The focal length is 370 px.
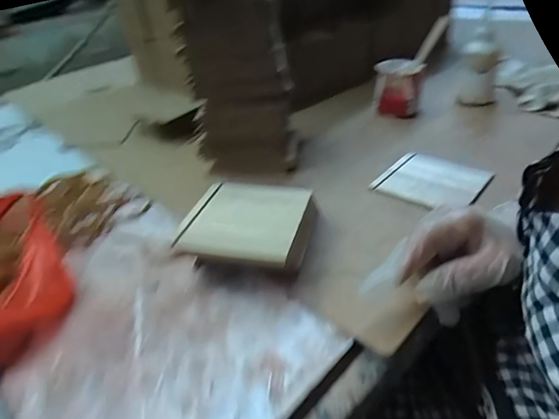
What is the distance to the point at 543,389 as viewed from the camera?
29.6 centimetres

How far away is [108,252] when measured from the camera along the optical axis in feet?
1.276

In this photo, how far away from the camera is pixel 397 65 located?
614 mm

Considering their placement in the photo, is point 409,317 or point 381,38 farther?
point 381,38

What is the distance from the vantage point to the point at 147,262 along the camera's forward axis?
14.75 inches

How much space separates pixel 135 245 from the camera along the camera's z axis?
0.395 metres

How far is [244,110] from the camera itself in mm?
459

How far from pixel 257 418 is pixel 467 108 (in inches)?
23.76

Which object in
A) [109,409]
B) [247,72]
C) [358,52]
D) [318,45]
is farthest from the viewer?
[358,52]

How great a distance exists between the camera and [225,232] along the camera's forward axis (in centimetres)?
32.8

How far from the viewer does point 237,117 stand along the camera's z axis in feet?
1.535

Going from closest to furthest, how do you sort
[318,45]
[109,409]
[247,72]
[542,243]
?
[542,243]
[109,409]
[247,72]
[318,45]

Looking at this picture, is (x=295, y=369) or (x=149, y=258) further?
(x=149, y=258)

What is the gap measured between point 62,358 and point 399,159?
16.95 inches

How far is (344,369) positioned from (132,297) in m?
0.189

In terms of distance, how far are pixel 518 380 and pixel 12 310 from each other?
414 mm

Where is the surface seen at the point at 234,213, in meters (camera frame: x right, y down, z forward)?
(-0.042, 0.004, 0.349)

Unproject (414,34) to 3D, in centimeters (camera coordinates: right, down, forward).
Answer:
(33.1, -42.9, 91.4)

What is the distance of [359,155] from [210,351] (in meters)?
0.366

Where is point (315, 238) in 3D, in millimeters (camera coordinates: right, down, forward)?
(36, 29, 372)

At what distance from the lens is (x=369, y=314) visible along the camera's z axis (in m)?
0.294

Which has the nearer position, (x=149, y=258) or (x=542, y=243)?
(x=542, y=243)

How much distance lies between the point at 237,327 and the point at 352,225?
16.9 centimetres
